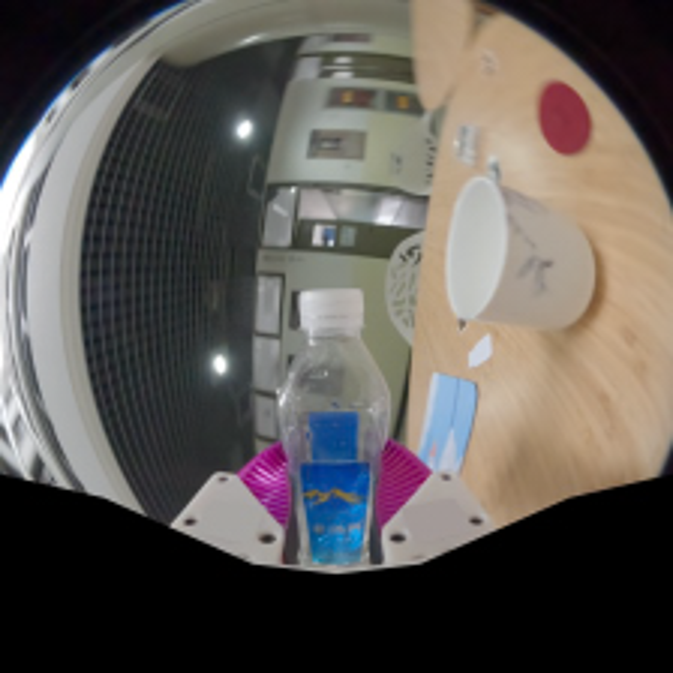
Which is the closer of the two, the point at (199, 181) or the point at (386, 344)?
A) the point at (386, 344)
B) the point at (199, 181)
B
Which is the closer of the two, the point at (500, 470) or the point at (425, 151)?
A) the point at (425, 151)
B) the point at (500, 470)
B
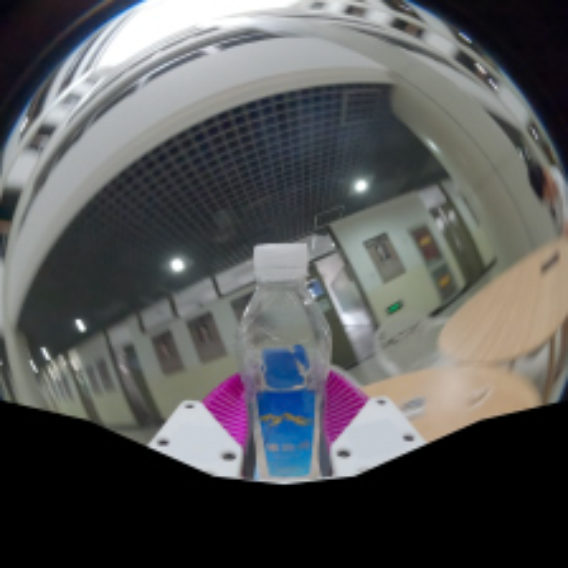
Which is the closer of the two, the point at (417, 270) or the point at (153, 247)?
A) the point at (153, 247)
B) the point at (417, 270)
A
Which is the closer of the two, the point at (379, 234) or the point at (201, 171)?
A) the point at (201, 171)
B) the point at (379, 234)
A
